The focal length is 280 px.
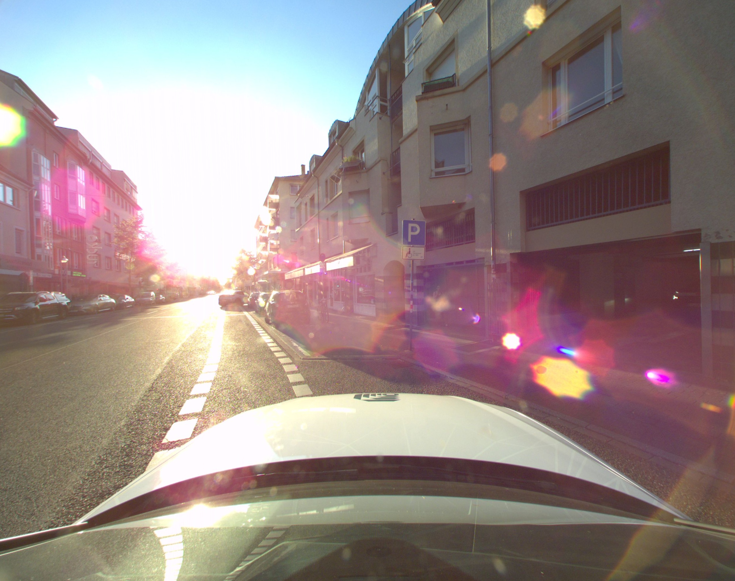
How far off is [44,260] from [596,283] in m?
36.7

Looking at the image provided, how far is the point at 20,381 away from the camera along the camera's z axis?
4.80m

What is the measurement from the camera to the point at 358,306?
52.9 feet

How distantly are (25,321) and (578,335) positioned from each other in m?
25.0

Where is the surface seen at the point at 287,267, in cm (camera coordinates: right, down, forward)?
(-1143, -282, 3689)

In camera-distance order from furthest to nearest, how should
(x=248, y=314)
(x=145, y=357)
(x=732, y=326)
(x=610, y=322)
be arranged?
(x=248, y=314) → (x=610, y=322) → (x=145, y=357) → (x=732, y=326)

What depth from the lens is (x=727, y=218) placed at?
405 centimetres

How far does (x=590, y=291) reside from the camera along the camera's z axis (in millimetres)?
9585

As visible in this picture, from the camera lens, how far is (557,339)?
7.18 m

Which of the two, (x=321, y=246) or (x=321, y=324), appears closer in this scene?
(x=321, y=324)

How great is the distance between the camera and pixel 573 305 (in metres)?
9.26

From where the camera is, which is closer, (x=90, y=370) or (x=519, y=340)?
(x=90, y=370)

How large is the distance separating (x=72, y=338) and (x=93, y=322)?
709 cm

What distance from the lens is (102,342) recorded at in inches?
332

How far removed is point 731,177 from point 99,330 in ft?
60.3

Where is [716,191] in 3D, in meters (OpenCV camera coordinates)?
(5.17, -1.44, 4.12)

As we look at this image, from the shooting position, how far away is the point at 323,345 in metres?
7.96

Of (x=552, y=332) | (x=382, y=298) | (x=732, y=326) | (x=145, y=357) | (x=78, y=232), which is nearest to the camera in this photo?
(x=732, y=326)

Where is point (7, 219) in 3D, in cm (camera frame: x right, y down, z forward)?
(-2550, -476, 1919)

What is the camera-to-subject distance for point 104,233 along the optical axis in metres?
34.4

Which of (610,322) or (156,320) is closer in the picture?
(610,322)

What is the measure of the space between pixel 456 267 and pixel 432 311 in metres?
4.41

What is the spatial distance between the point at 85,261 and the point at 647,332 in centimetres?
4427
